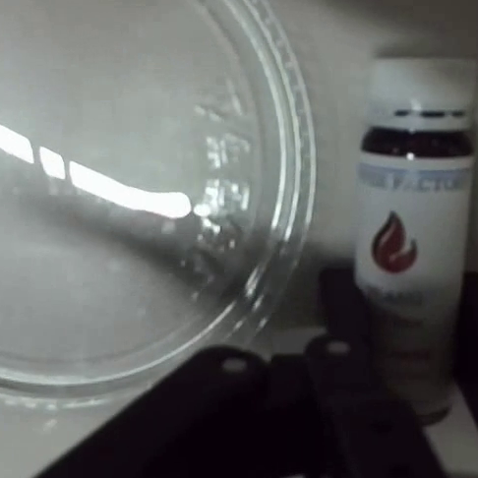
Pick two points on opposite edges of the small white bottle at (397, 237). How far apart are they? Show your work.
True span ~ 2.5 cm
Endpoints: (355, 234), (470, 243)
Span in the image = sqrt((470 - 355)**2 + (243 - 234)**2) = 115 px
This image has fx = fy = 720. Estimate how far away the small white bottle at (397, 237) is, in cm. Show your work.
Depth = focal length * true span / span in the image = 720 * 2.5 / 115 = 15.7 cm
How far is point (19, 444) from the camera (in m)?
0.18
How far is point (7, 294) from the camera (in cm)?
17.2
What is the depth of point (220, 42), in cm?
16.1
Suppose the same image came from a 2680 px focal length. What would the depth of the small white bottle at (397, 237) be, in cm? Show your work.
Depth = focal length * true span / span in the image = 2680 * 2.5 / 115 = 58.3 cm
